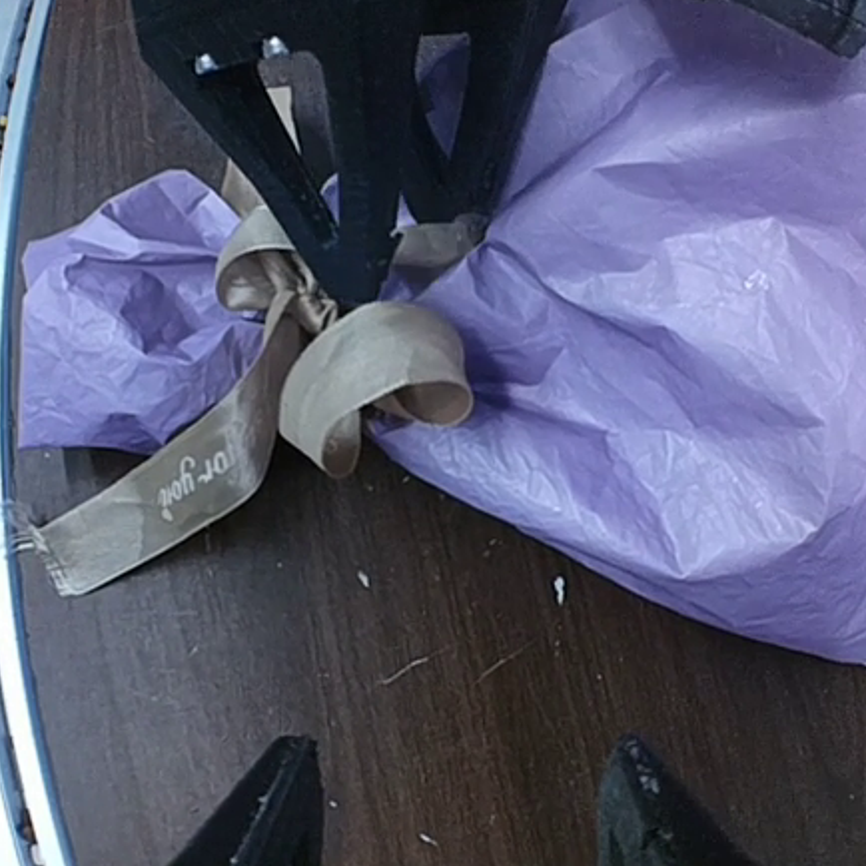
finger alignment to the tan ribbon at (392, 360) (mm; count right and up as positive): (-14, 37)
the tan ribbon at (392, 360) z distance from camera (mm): 147
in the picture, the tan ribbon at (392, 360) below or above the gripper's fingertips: above
